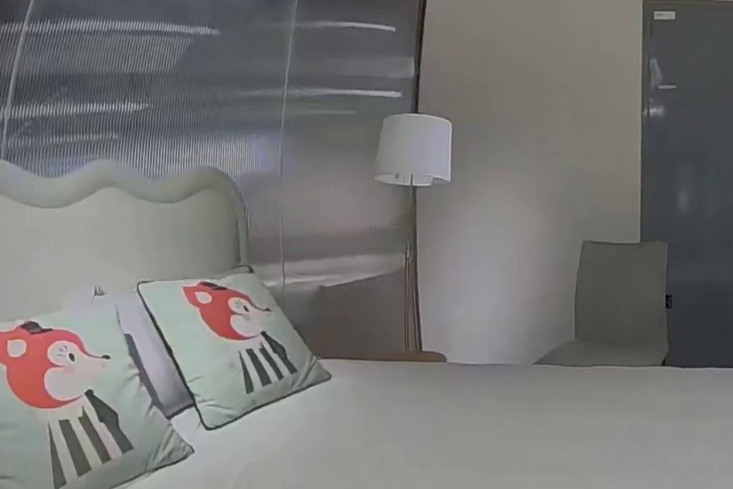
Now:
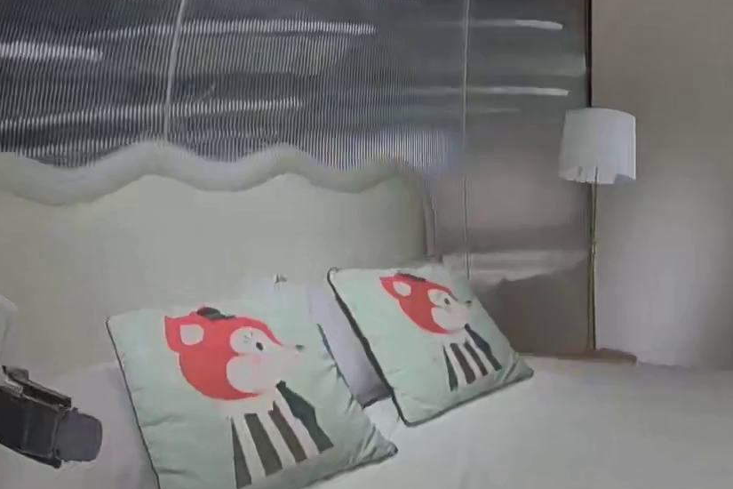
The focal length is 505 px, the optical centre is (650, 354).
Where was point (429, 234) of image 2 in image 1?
[242, 242]
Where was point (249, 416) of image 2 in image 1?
[63, 423]
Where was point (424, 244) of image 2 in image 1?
[237, 253]
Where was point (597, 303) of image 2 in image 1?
[421, 305]
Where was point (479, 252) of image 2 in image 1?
[296, 259]
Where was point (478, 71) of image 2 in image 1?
[300, 76]
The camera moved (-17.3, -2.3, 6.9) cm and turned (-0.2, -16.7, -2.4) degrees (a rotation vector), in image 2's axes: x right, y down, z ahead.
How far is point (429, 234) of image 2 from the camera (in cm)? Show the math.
Match in image 1: (242, 242)
Lens distortion: too large to triangulate
Depth by eye ~ 159.7 cm
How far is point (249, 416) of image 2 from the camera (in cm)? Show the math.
Match in image 1: (63, 423)
Lens distortion: too large to triangulate
Depth by eye ~ 60.1 cm
